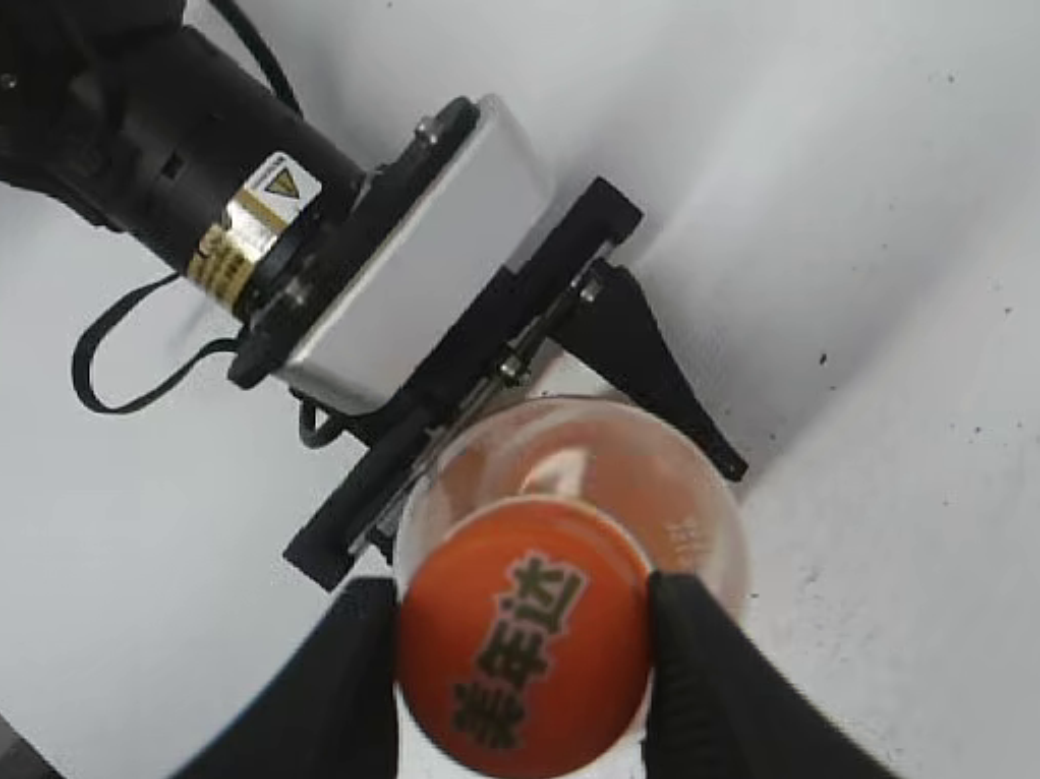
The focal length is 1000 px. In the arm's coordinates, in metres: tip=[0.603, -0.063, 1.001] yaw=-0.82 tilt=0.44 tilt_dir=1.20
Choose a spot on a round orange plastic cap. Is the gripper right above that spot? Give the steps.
Round orange plastic cap: pixel (526, 643)
Where the gripper would land: (526, 660)
Error right in the image ≈ 0.003 m
Error up in the image ≈ 0.006 m
Image right, in the arm's axes = (cos(yaw), sin(yaw)) = (cos(-0.82), sin(-0.82)) = (0.682, -0.731)
Image up, in the arm's axes = (-sin(yaw), cos(yaw)) = (0.731, 0.682)
Move = error right × image right + error up × image up = 0.003 × (0.682, -0.731) + 0.006 × (0.731, 0.682) = (0.006, 0.002) m
New position = tip + move = (0.603, -0.063) + (0.006, 0.002) = (0.609, -0.061) m
Distance to move = √(0.006² + 0.002²) = 0.006 m
Lined up (within 0.02 m)? 0.006 < 0.02, so yes
